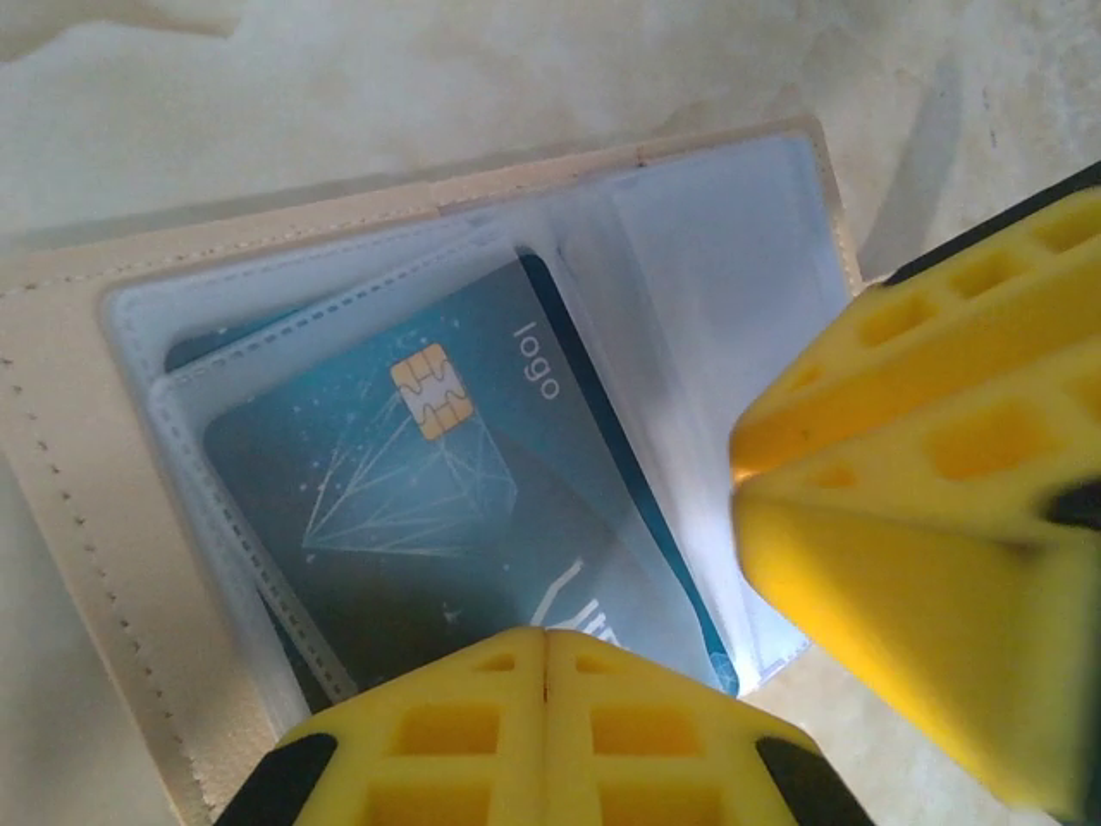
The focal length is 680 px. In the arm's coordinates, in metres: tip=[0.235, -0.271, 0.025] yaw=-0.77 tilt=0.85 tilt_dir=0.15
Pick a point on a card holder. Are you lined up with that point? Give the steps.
Card holder: at (71, 448)
Spot straight below the gripper: (523, 660)
Offset right in the picture ~ -0.057 m
Offset up in the picture ~ 0.027 m
Picture right, in the arm's axes = (cos(yaw), sin(yaw)) = (cos(-0.77), sin(-0.77)) = (0.718, -0.696)
Picture up, in the arm's axes = (-sin(yaw), cos(yaw)) = (0.696, 0.718)
Move = offset right * picture right + offset up * picture up = -0.057 * (0.718, -0.696) + 0.027 * (0.696, 0.718) = (-0.022, 0.059) m
Target = tip + move = (0.235, -0.271) + (-0.022, 0.059) = (0.213, -0.212) m
Length of the move = sqrt((-0.022)**2 + 0.059**2) = 0.063 m
Lined up (within 0.02 m)? 0.063 >= 0.02, so no
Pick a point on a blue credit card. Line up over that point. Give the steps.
Blue credit card: at (429, 501)
Spot straight below the gripper: (523, 660)
Offset right in the picture ~ -0.015 m
Offset up in the picture ~ 0.022 m
Picture right, in the arm's axes = (cos(yaw), sin(yaw)) = (cos(-0.77), sin(-0.77)) = (0.718, -0.696)
Picture up, in the arm's axes = (-sin(yaw), cos(yaw)) = (0.696, 0.718)
Move = offset right * picture right + offset up * picture up = -0.015 * (0.718, -0.696) + 0.022 * (0.696, 0.718) = (0.005, 0.026) m
Target = tip + move = (0.235, -0.271) + (0.005, 0.026) = (0.240, -0.245) m
Length of the move = sqrt(0.005**2 + 0.026**2) = 0.026 m
Lined up to begin with (within 0.02 m)? 0.026 >= 0.02, so no
